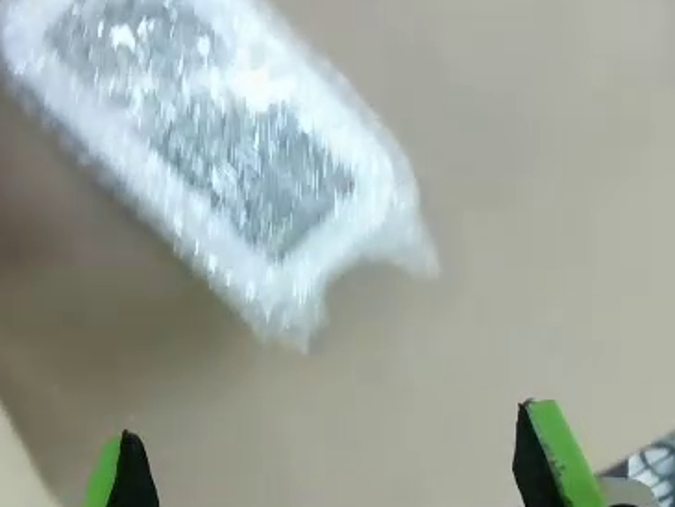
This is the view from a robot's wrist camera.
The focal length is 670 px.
the surface at column 459, row 165/the surface at column 590, row 413 closer to camera:
surface at column 459, row 165
Distance (the surface at column 672, row 84, the surface at column 126, row 167) (inches):
13.5
the surface at column 380, row 187 depth (inches):
10.0
depth at the surface at column 126, row 167 (inches):
9.1
estimated 3D distance, the surface at column 380, row 187 to the surface at column 459, row 165 (inches):
4.1
the surface at column 672, row 84 distance to camera (inches):
15.3
estimated depth of the surface at column 293, row 4 (inches):
11.5
distance between the surface at column 293, row 4 and the surface at column 590, row 413 (inches):
12.7
